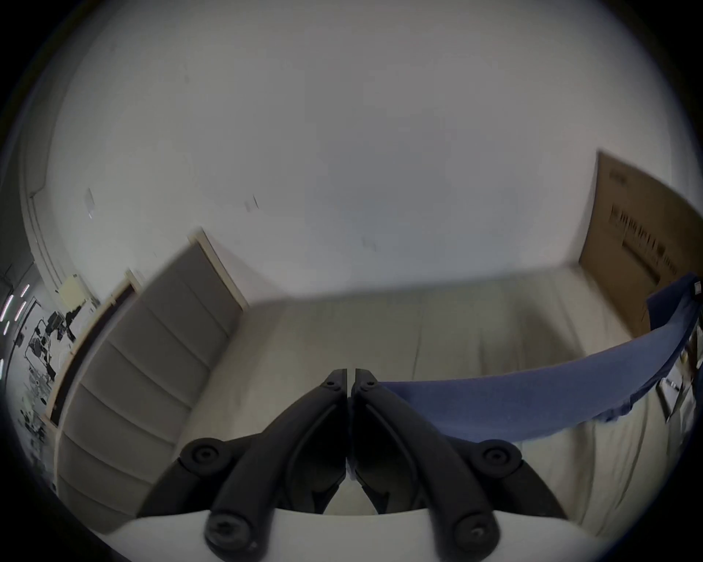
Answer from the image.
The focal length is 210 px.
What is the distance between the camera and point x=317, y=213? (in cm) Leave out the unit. 59.2
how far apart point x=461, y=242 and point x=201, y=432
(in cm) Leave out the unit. 96.4
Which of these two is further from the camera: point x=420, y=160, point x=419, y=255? point x=419, y=255
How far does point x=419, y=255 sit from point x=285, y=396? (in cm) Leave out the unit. 56.4
